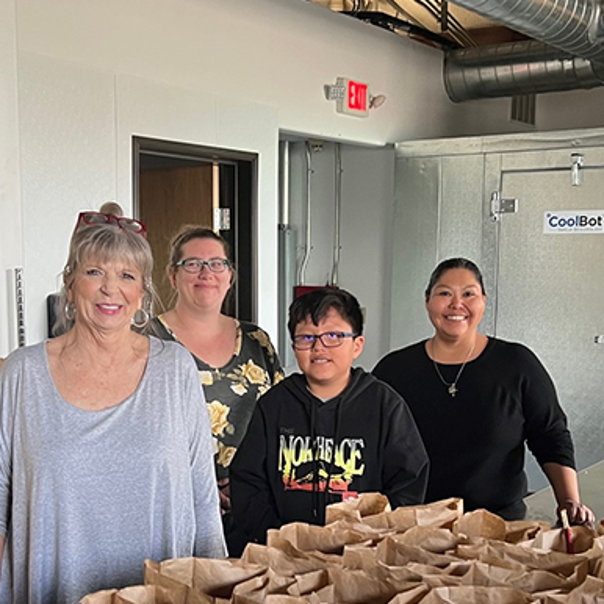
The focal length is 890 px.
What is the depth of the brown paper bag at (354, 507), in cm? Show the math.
Edge pixels: (325, 513), (391, 507)
Actual size ≈ 10.8 cm
Size in the image = √((391 − 325)² + (513 − 507)²) = 66 px
Distance from the camera = focal length × actual size ÷ size in the image = 890 × 10.8 ÷ 66 = 145.6 cm
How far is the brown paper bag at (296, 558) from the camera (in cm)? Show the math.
Edge pixels: (241, 557), (340, 566)
Actual size ≈ 13.8 cm
Size in the image = √((340 − 241)² + (566 − 557)²) = 99 px
Distance from the camera = focal length × actual size ÷ size in the image = 890 × 13.8 ÷ 99 = 124.1 cm
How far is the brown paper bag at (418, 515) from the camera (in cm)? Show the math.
Edge pixels: (361, 522), (462, 508)
Actual size ≈ 15.8 cm
Size in the image = √((462 − 361)² + (522 − 508)²) = 102 px
Distance from the camera = focal length × actual size ÷ size in the image = 890 × 15.8 ÷ 102 = 137.9 cm
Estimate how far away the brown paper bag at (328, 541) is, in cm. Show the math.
Edge pixels: (267, 537), (377, 540)
Actual size ≈ 16.2 cm
Size in the image = √((377 − 267)² + (540 − 537)²) = 110 px
Distance from the camera = focal length × actual size ÷ size in the image = 890 × 16.2 ÷ 110 = 131.1 cm
